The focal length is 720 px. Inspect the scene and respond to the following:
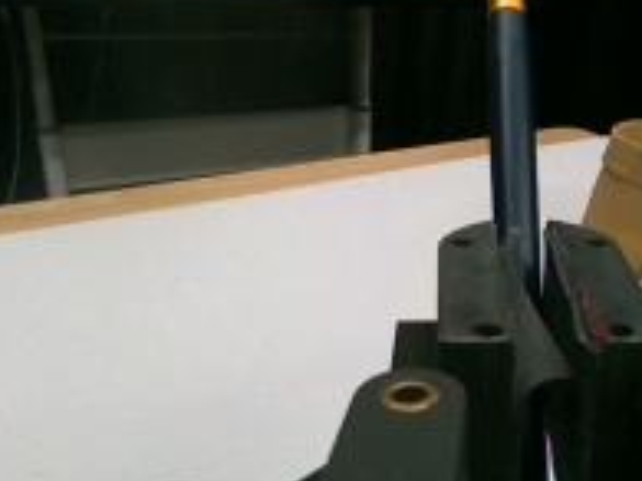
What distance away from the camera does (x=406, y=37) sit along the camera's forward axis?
1.962m

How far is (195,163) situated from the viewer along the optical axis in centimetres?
191.6

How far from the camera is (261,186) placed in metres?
0.563

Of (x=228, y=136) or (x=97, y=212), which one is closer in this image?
(x=97, y=212)

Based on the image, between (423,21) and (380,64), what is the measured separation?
0.170 m

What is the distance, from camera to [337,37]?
193.6 centimetres

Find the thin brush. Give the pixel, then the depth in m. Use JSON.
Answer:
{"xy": [511, 133], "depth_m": 0.107}

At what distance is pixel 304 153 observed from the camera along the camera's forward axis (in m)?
2.008

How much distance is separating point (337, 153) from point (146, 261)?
65.24 inches

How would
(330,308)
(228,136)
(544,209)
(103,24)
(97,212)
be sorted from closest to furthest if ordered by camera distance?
(330,308) < (544,209) < (97,212) < (103,24) < (228,136)

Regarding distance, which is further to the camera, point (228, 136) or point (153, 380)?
point (228, 136)

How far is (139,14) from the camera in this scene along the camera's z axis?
177.4 centimetres

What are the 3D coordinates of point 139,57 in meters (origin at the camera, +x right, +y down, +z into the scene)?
(-0.416, -0.433, 1.805)

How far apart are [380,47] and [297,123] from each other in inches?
11.93

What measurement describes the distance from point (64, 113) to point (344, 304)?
61.26 inches

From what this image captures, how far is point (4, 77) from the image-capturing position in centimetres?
170.7

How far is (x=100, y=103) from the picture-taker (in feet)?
5.903

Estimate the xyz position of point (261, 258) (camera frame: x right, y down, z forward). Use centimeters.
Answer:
(-3.1, 1.0, 41.0)
